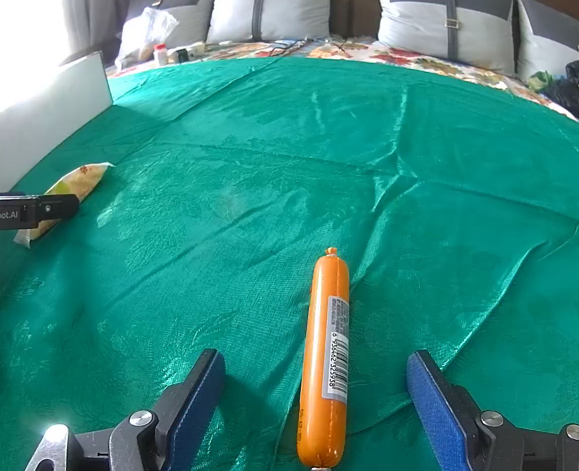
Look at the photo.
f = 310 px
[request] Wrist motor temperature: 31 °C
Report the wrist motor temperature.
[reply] 31 °C
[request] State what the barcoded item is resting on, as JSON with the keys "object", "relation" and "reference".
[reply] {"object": "orange sausage-shaped package", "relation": "on", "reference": "green sheet"}
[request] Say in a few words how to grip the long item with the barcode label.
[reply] Gently, around its middle, without squeezing hard.
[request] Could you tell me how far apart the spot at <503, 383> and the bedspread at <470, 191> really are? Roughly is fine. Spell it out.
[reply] Fourteen centimetres
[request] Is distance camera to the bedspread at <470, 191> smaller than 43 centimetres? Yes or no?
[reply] Yes
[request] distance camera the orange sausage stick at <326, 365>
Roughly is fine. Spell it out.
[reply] Ten centimetres
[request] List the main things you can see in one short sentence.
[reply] An orange sausage-shaped package, a green sheet, a crumpled wrapper, cushions, a floral cloth and parts of a gripper are in view.
